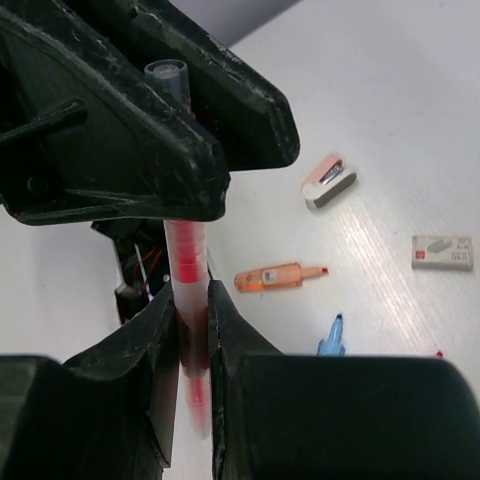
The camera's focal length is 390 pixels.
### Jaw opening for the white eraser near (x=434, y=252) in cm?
3.2 centimeters.

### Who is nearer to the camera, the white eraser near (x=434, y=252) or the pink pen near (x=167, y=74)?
The pink pen.

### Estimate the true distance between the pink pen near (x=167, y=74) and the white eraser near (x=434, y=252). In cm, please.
39.7 centimeters.

